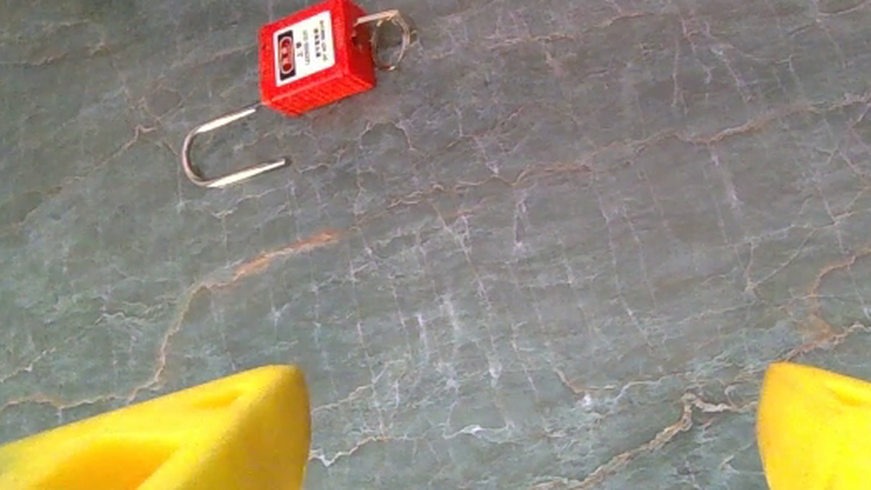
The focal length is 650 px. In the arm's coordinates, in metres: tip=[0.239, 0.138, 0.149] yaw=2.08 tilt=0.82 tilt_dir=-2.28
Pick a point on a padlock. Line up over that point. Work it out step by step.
Padlock: at (318, 60)
Where the gripper would land: (677, 371)
Gap right in the picture ≈ -0.135 m
Gap up in the picture ≈ 0.123 m
Picture right, in the arm's axes = (cos(yaw), sin(yaw)) = (cos(2.08), sin(2.08)) = (-0.487, 0.873)
Picture up, in the arm's axes = (-sin(yaw), cos(yaw)) = (-0.873, -0.487)
Move = gap right * picture right + gap up * picture up = -0.135 * (-0.487, 0.873) + 0.123 * (-0.873, -0.487) = (-0.042, -0.178) m
New position = tip + move = (0.239, 0.138) + (-0.042, -0.178) = (0.197, -0.040) m
Length of the move = sqrt((-0.042)^2 + (-0.178)^2) = 0.183 m
Lined up already (within 0.02 m)? 0.183 >= 0.02, so no
